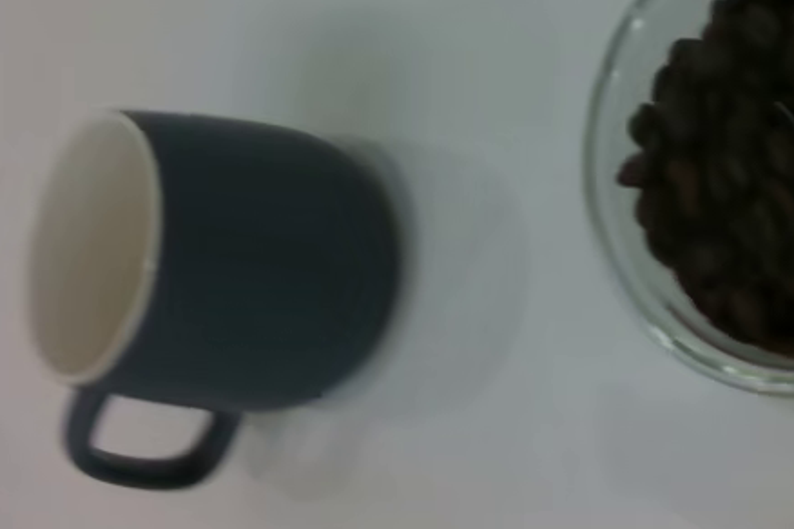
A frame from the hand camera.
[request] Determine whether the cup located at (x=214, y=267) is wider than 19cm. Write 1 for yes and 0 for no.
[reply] 0
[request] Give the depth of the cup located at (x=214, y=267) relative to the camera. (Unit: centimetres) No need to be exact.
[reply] That's 31cm.
